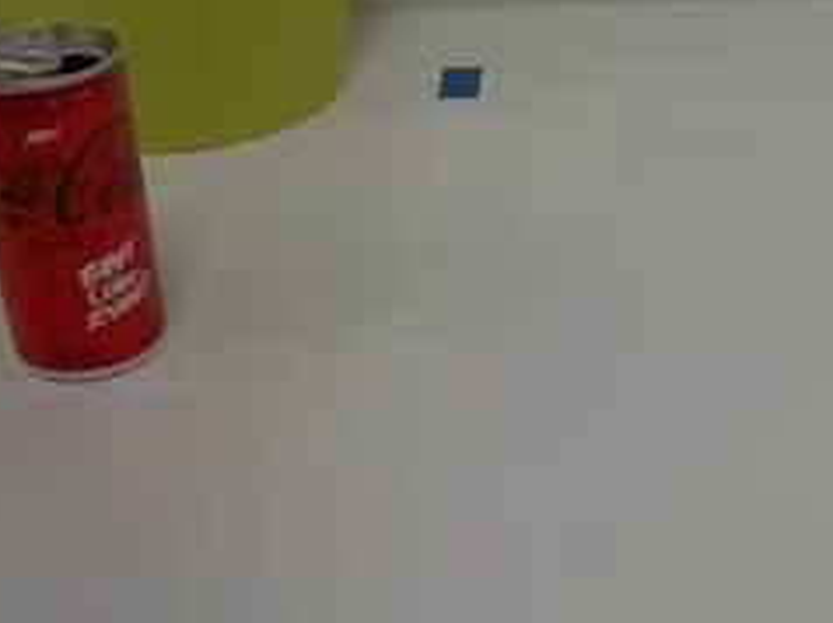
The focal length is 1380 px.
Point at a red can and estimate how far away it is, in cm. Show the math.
Pixel: (54, 138)
Endpoints: (31, 28), (89, 377)
Size in the image = √((89 − 31)² + (377 − 28)²) = 354 px
Actual size ≈ 11.2 cm
Distance = focal length × actual size / size in the image = 1380 × 11.2 / 354 = 43.7 cm
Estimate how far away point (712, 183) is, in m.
0.529
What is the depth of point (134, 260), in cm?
43.9
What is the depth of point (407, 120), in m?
0.602
